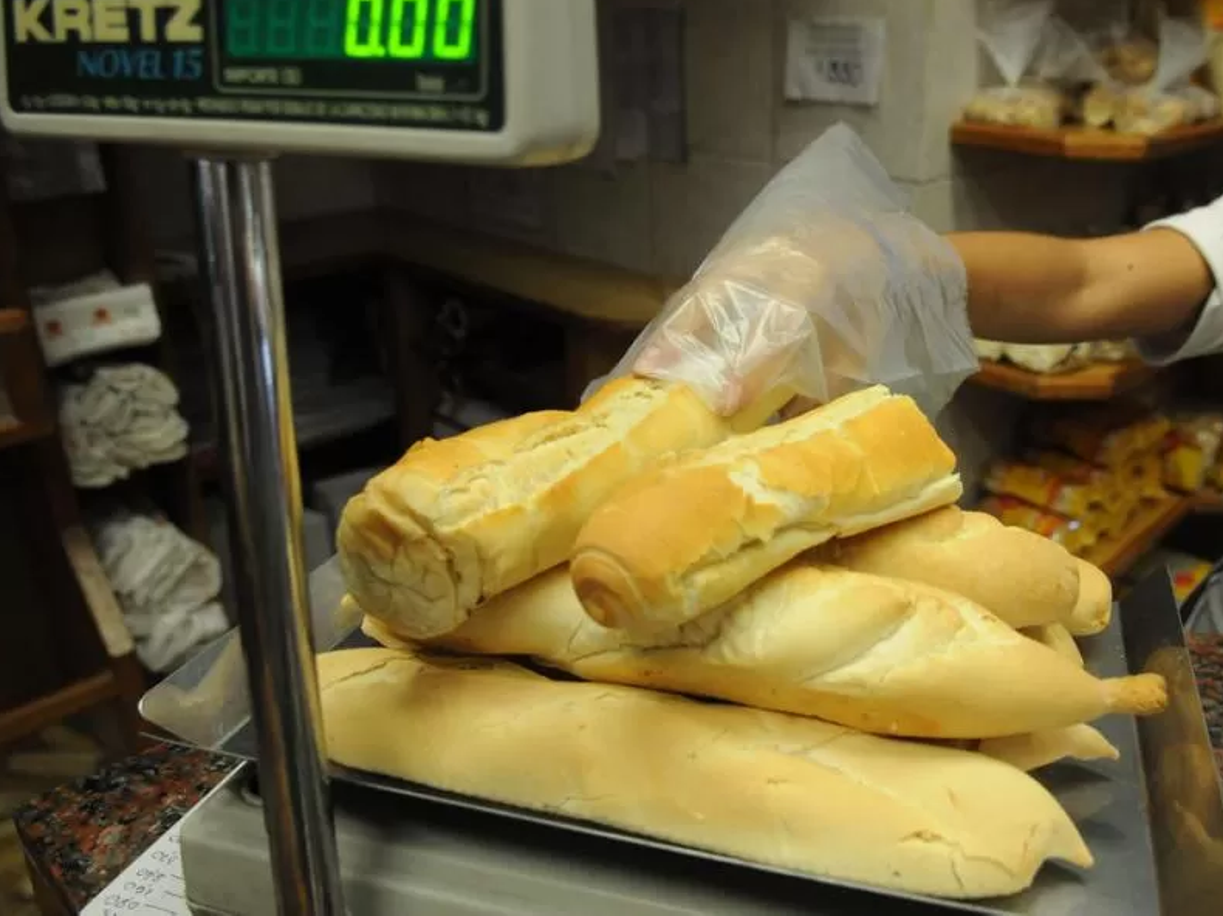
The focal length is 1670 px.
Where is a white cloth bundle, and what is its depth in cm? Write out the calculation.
Position in the image: (161, 587)
Edges: (121, 511), (194, 650)
Size in the image = √((194 − 121)² + (650 − 511)²) = 157 px
True size ≈ 14.4 cm
Distance from the camera = focal length × true size / size in the image = 1670 × 14.4 / 157 = 153.2 cm
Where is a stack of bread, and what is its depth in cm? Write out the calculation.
Position in the image: (729, 615)
Edges: (346, 571), (1157, 707)
Size in the image = √((1157 − 346)² + (707 − 571)²) = 822 px
True size ≈ 31.1 cm
Distance from the camera = focal length × true size / size in the image = 1670 × 31.1 / 822 = 63.2 cm
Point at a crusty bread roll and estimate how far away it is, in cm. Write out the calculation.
Position in the image: (698, 774)
Edges: (321, 700), (1089, 854)
Size in the image = √((1089 − 321)² + (854 − 700)²) = 783 px
True size ≈ 29.1 cm
Distance from the camera = focal length × true size / size in the image = 1670 × 29.1 / 783 = 62.1 cm
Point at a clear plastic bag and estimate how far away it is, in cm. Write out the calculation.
Position in the image: (818, 294)
Edges: (589, 390), (954, 254)
Size in the image = √((954 − 589)² + (390 − 254)²) = 390 px
True size ≈ 19.3 cm
Distance from the camera = focal length × true size / size in the image = 1670 × 19.3 / 390 = 82.6 cm
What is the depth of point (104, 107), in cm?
53.7
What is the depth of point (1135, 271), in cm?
107.2
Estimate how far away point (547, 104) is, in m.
0.487
